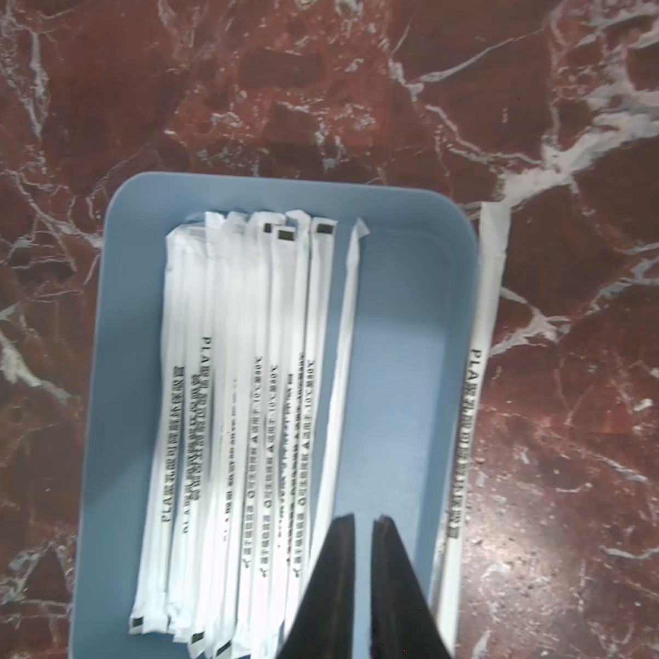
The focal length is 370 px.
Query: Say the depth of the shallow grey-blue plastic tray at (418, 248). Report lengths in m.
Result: Close to 0.195 m.
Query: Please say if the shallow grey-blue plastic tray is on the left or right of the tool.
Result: My answer: right.
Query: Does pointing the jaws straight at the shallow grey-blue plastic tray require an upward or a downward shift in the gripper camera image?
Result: Up, as the camera sees it.
